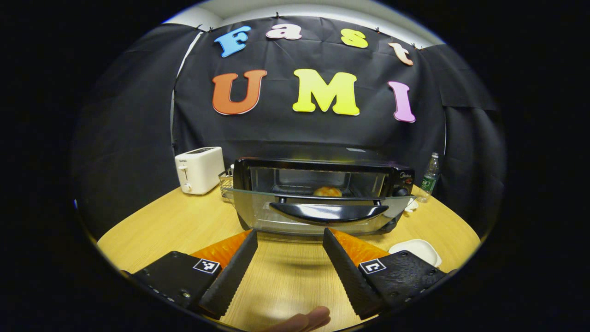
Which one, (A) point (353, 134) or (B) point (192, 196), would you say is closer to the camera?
(B) point (192, 196)

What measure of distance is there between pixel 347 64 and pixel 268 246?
95.3 centimetres

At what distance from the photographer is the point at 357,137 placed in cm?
65.5

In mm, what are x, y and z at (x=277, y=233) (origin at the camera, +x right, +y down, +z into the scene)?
(-30, 141, 261)

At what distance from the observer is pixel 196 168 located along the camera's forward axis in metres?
0.399

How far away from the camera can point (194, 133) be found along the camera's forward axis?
0.663 m

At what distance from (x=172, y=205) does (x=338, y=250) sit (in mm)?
484

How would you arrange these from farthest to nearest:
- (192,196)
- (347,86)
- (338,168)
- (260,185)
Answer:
1. (347,86)
2. (192,196)
3. (260,185)
4. (338,168)

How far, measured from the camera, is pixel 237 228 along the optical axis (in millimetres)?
299

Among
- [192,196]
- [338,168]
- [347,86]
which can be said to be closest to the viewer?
[338,168]

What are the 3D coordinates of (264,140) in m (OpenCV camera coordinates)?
(-0.138, -0.157, 0.682)

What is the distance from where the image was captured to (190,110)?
0.620 m

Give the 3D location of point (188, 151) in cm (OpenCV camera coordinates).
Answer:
(-60.9, -12.1, 69.0)

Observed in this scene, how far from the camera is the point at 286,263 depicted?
21.1 centimetres

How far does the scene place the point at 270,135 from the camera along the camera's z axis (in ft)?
2.218

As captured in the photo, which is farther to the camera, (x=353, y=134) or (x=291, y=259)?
(x=353, y=134)

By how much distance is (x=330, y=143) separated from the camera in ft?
2.205

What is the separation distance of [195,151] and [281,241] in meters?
0.476

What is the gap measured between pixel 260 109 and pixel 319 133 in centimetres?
31.7

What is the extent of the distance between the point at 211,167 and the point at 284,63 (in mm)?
678

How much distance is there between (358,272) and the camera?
0.203 feet

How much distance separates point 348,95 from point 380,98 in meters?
0.184
